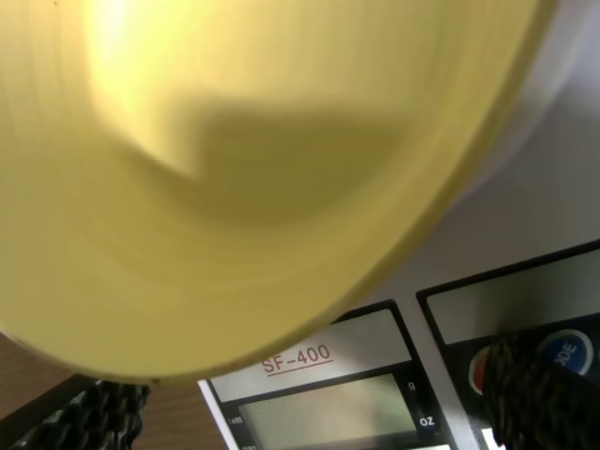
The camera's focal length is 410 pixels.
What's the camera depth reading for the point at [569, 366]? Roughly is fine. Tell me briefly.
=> The depth at the point at [569, 366] is 0.09m.
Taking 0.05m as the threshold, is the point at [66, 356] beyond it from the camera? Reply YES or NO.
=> YES
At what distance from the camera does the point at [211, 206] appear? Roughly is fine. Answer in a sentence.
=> Seen from the camera, the point at [211, 206] lies at a depth of 0.10m.
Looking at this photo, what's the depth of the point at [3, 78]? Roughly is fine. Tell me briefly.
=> The point at [3, 78] appears at a camera distance of 0.09m.
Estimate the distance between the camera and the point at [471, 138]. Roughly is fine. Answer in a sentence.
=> The distance between the camera and the point at [471, 138] comes out to 0.04m.
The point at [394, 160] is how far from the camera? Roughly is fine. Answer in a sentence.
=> From the viewpoint of this photo, the point at [394, 160] is 0.08m away.
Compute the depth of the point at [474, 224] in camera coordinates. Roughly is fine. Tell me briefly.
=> The point at [474, 224] is at a depth of 0.09m.
